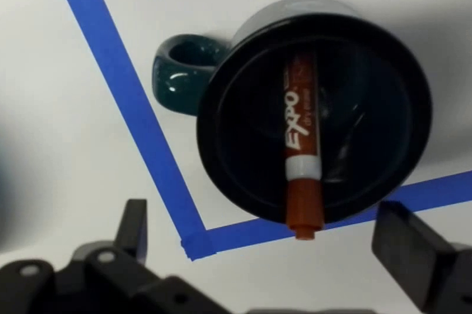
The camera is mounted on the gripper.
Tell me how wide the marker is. Just about 0.017 m.
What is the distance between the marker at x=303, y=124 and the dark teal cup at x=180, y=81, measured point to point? It's about 0.066 m.
